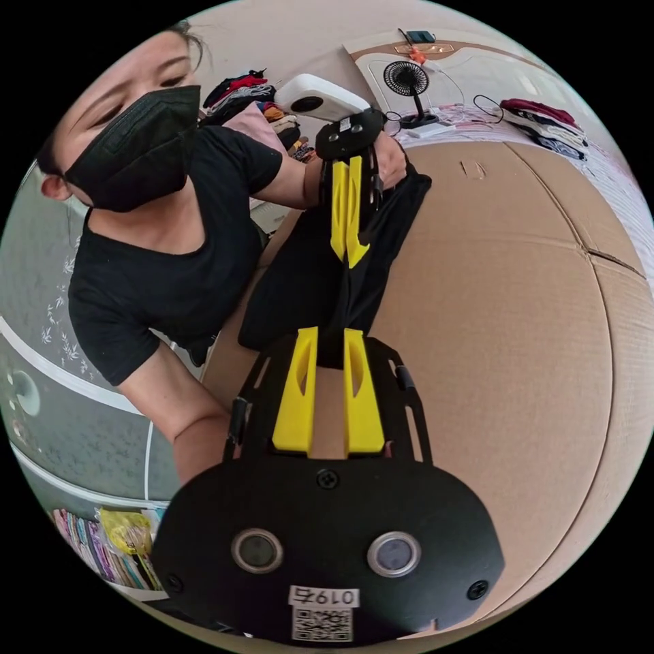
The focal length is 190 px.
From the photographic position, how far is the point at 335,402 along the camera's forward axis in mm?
470

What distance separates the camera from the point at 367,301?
0.474m

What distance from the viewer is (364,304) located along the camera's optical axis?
47.2 cm

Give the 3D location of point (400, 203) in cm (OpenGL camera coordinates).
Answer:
(27.6, 47.0, -56.0)

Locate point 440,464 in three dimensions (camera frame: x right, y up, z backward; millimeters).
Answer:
(230, -255, -284)

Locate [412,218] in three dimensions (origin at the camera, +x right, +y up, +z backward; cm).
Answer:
(30.1, 39.2, -53.5)

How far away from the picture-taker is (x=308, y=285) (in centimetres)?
60.6

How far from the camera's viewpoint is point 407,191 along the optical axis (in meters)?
0.569

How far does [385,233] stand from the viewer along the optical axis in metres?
0.534

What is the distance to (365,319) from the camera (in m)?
0.474

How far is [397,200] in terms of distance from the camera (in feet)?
1.862

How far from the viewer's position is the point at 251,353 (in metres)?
0.692
